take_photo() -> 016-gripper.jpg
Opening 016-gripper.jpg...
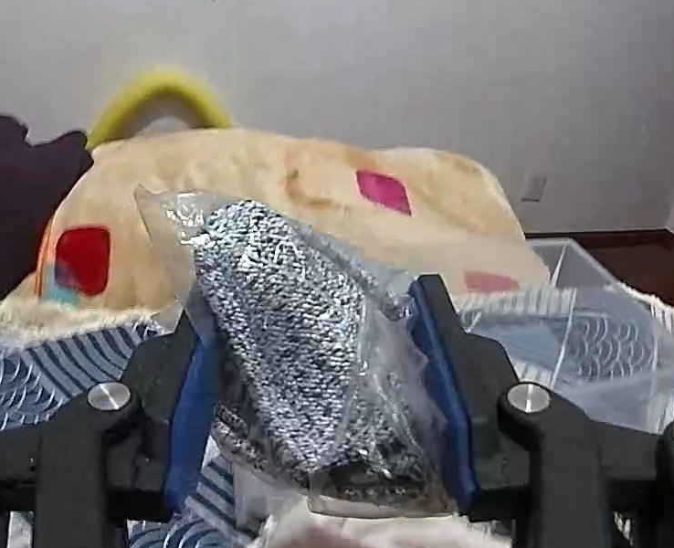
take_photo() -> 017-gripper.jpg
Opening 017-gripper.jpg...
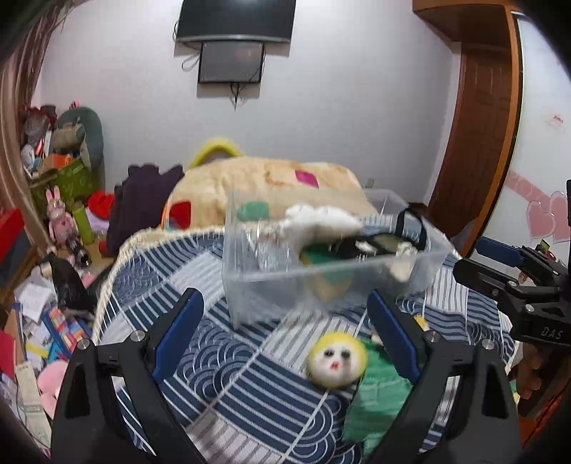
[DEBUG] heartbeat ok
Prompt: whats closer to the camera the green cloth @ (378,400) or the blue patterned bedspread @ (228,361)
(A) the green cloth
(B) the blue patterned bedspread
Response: A

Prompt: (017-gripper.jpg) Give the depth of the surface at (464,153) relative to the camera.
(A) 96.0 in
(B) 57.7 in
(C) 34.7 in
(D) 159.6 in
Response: B

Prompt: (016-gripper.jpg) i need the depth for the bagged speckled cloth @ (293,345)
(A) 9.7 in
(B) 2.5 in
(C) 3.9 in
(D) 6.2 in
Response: C

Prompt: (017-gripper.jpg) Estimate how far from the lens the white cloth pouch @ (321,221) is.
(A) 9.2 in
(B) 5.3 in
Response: A

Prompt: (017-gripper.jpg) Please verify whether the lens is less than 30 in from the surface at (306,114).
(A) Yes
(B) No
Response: B

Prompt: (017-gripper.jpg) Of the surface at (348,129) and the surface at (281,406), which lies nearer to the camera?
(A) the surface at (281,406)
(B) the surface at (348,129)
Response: A

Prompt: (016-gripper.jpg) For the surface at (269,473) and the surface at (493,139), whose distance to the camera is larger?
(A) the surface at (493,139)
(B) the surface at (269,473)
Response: A

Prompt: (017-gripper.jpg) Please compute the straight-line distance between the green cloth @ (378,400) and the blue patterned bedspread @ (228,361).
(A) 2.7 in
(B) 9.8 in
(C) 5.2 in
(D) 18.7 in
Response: C

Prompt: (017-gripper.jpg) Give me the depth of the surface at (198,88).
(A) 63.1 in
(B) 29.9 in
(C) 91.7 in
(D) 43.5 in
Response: D

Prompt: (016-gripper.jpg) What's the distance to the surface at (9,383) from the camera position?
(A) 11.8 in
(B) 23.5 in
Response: A

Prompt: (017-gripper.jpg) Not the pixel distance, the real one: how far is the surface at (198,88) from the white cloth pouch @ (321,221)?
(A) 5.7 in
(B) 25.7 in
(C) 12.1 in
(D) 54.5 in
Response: D

